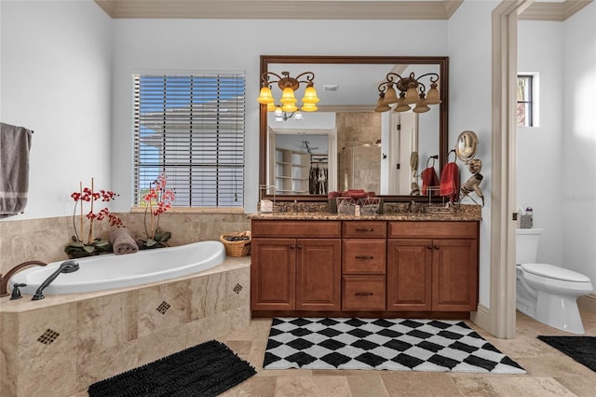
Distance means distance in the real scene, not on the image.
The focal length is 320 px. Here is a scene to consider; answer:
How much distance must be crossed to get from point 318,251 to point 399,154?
1.28 meters

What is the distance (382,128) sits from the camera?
310 centimetres

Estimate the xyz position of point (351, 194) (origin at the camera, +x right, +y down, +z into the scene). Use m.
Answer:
(0.49, -0.04, 2.96)

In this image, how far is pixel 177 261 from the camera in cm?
291

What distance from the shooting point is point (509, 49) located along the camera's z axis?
7.77 feet

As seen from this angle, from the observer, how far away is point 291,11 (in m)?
3.10

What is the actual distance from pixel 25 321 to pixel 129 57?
255 centimetres

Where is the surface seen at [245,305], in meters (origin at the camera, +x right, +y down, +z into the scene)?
(-0.41, 0.84, 2.53)

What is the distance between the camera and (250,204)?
317 centimetres

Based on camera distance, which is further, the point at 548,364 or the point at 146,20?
the point at 146,20

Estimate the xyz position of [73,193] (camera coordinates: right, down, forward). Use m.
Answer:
(-1.83, -0.04, 2.62)

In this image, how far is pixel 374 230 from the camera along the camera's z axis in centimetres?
264

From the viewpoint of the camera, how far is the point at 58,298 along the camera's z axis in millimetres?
1719

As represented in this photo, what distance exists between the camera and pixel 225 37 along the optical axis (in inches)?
124

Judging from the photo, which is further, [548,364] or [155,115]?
[155,115]

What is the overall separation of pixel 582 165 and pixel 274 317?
3.19 meters

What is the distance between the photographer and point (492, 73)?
246 cm

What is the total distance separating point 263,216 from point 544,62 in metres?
3.20

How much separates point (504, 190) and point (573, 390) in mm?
1259

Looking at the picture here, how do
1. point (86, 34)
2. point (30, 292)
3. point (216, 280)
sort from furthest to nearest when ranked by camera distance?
point (86, 34) > point (216, 280) > point (30, 292)

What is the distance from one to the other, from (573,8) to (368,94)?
6.98 ft

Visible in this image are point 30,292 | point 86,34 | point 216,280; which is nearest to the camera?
point 30,292
